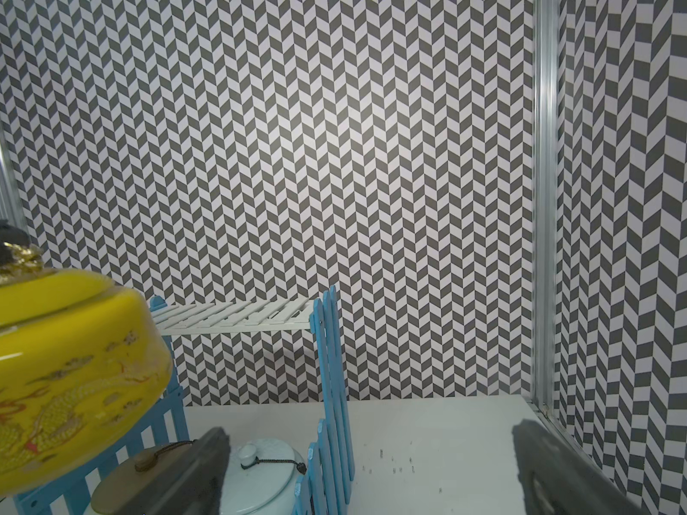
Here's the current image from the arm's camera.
The real-world distance between the pale blue jar at <265, 477> and pixel <494, 241> is approximately 56 cm.
The estimated depth of the pale blue jar at <265, 477> from the camera is 30 cm.
From the viewpoint of this photo, pixel <60, 415> is 16 cm away.
